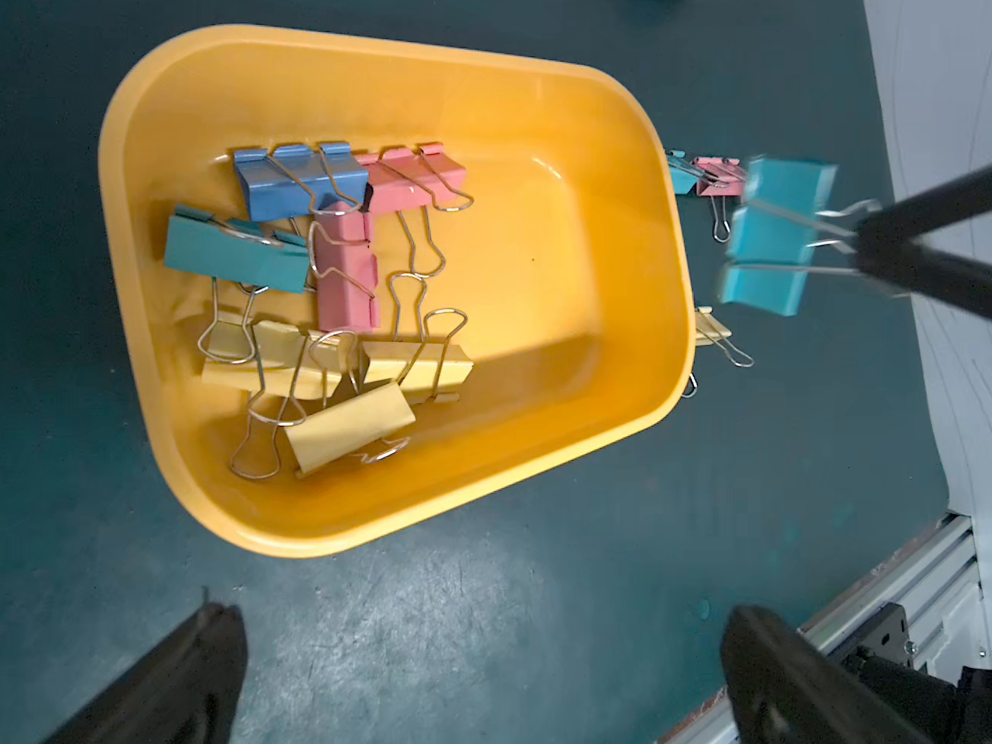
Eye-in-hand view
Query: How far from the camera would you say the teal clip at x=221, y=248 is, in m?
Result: 0.190 m
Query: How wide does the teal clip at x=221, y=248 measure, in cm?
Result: 2.2 cm
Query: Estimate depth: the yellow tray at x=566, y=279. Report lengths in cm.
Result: 29.9 cm
